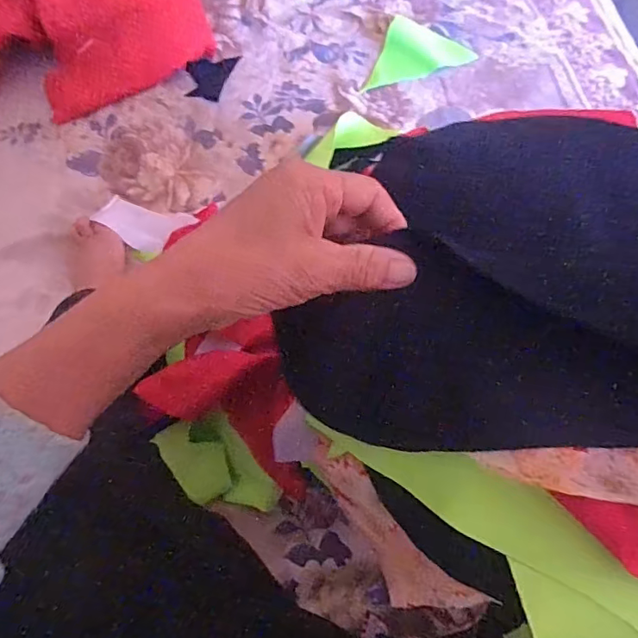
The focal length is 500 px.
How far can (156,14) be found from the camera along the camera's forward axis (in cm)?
78.5

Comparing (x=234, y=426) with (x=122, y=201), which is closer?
(x=234, y=426)

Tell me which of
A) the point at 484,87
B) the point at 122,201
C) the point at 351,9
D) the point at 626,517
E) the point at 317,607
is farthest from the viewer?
the point at 351,9

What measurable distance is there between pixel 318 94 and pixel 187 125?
8.06 inches

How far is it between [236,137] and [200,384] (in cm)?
40.6

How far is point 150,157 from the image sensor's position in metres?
0.719

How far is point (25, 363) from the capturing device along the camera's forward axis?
0.671 ft

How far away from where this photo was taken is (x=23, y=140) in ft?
2.457

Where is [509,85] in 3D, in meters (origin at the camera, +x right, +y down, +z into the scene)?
(0.296, -0.361, 0.774)

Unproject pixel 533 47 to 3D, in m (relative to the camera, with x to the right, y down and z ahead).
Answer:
(0.343, -0.435, 0.801)

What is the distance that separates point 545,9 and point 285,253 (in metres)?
0.878

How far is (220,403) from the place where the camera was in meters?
0.538

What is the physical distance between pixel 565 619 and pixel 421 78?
0.763m

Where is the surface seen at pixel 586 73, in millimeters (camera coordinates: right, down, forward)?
(414, -380, 774)

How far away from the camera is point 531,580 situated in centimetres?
23.1

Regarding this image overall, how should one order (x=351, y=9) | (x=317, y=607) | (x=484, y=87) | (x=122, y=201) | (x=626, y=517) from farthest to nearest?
1. (x=351, y=9)
2. (x=484, y=87)
3. (x=122, y=201)
4. (x=317, y=607)
5. (x=626, y=517)

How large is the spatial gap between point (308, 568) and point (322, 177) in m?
0.443

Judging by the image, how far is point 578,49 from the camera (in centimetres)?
79.2

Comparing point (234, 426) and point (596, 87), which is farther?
point (596, 87)

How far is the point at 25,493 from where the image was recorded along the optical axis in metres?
0.218

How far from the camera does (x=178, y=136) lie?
740 millimetres

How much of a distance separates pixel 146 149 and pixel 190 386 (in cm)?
39.2

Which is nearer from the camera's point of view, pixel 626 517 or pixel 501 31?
pixel 626 517
